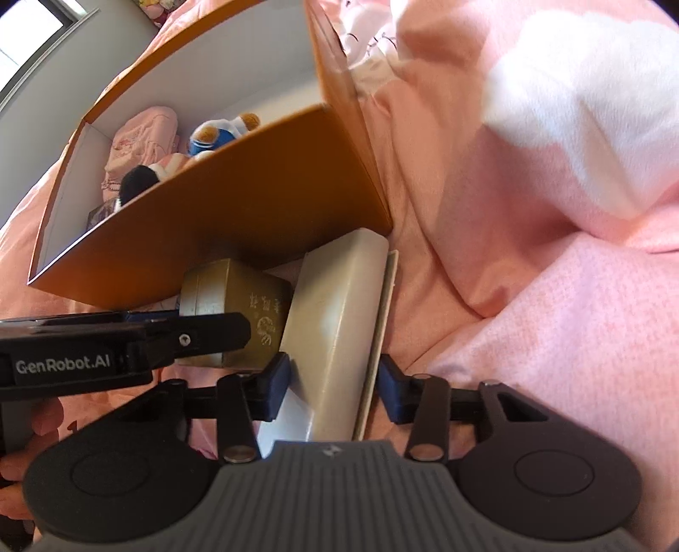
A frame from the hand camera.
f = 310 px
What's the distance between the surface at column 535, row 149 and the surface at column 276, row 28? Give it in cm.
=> Approx. 26.1 cm.
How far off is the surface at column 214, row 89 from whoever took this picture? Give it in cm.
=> Approx. 27.8 cm.
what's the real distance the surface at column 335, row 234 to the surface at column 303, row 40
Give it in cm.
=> Approx. 21.5 cm.
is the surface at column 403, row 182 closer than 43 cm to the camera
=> Yes.
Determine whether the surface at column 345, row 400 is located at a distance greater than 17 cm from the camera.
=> No.
